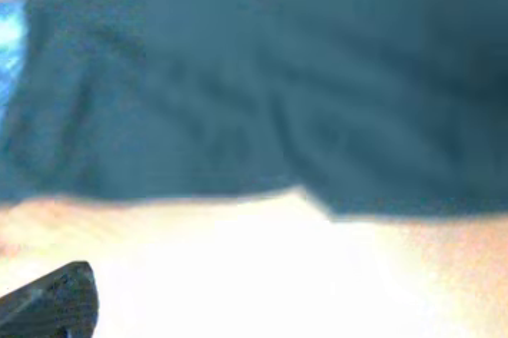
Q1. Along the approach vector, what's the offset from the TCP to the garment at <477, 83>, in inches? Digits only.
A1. 8.1

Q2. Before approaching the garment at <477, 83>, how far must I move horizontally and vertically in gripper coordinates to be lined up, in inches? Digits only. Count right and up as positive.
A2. [3.7, -0.9]

